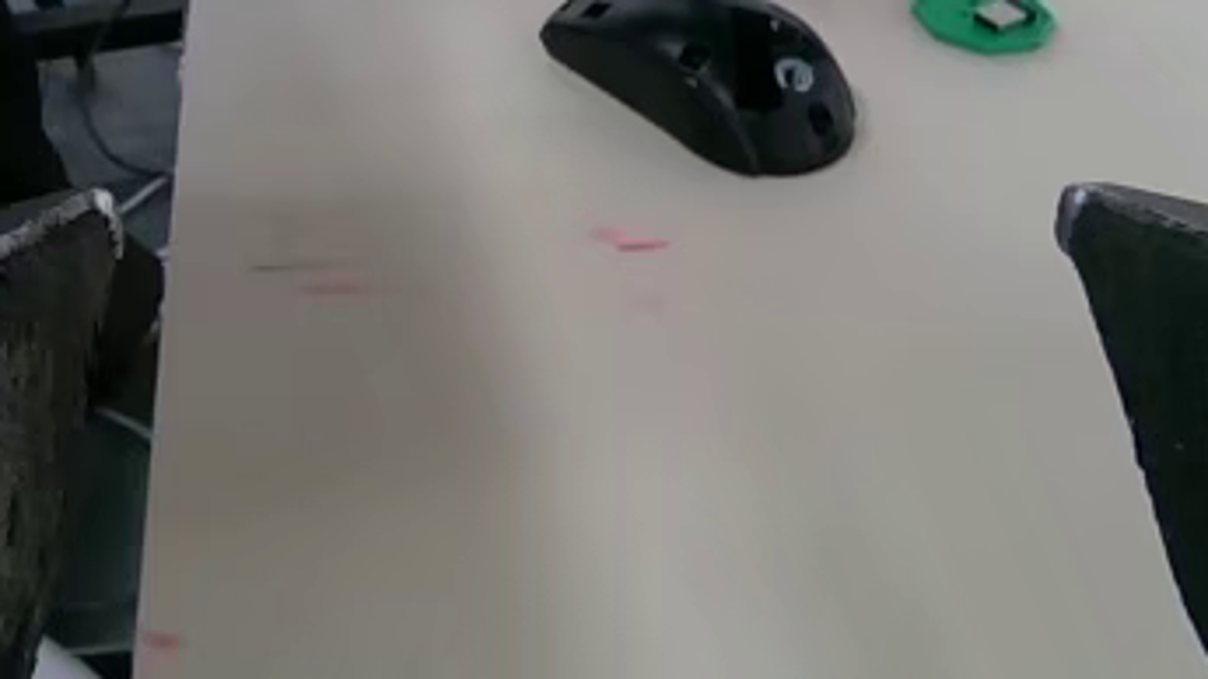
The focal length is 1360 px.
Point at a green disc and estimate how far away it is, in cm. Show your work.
Pixel: (985, 15)
Endpoints: (919, 0), (1052, 33)
Apparent span = √((1052 - 919)² + (33 - 0)²) = 137 px
Physical span ≈ 4.5 cm
Distance = focal length · physical span / apparent span = 1360 · 4.5 / 137 = 44.7 cm
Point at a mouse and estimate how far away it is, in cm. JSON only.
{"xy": [712, 64], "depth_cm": 40.8}
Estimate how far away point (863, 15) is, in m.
0.474
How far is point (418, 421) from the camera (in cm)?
32.6
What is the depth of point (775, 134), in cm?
39.8
